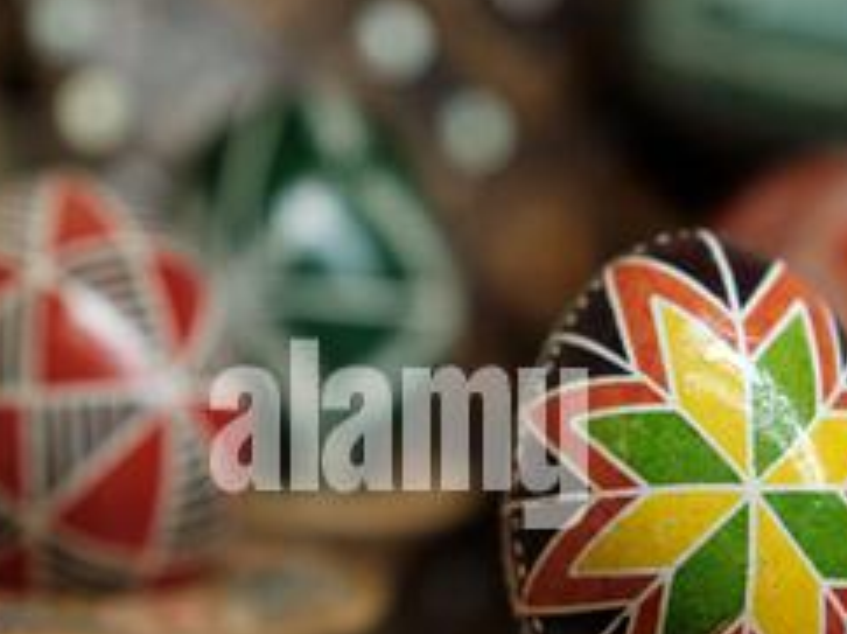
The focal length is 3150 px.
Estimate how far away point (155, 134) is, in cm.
50.2
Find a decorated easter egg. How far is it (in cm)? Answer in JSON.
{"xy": [705, 502], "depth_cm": 34.0}
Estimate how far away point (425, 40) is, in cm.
52.1
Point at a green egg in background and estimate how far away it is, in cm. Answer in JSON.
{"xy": [323, 239], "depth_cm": 47.2}
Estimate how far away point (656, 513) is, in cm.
34.0
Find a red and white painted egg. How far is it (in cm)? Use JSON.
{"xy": [61, 397], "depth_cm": 40.1}
